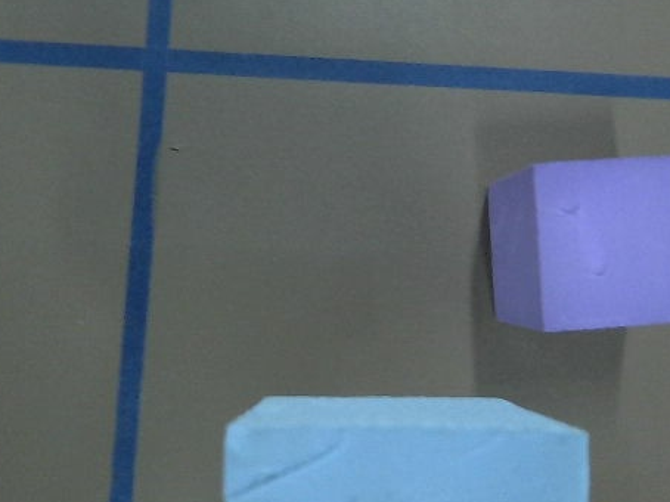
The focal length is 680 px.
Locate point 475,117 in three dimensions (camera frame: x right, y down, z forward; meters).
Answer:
(0.062, -0.059, 0.301)

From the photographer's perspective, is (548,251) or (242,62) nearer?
(548,251)

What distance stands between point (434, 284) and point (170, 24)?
0.161 metres

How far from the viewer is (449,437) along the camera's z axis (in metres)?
0.144

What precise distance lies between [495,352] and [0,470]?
8.52 inches

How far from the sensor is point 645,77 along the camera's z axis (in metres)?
0.306

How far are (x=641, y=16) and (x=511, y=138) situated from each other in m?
0.081

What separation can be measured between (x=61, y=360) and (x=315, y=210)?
0.125m

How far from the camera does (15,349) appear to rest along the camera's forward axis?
285mm

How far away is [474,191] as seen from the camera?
0.300 metres

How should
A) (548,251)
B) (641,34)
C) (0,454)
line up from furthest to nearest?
(641,34) → (0,454) → (548,251)

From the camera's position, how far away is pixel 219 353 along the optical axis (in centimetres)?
29.2

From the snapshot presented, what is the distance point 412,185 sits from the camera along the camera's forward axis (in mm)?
299

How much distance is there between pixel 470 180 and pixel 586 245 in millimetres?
72

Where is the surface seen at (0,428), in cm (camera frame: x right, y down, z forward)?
(-14.0, 7.5, 28.4)

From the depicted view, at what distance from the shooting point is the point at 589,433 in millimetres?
301

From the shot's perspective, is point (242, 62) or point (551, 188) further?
point (242, 62)

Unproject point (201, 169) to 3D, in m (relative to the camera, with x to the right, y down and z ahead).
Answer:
(-0.058, -0.035, 0.294)

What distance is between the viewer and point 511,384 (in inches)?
11.76

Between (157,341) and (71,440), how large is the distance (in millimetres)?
54

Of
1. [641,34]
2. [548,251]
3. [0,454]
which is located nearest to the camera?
[548,251]

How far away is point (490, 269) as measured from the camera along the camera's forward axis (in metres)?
0.299

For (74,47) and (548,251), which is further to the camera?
(74,47)
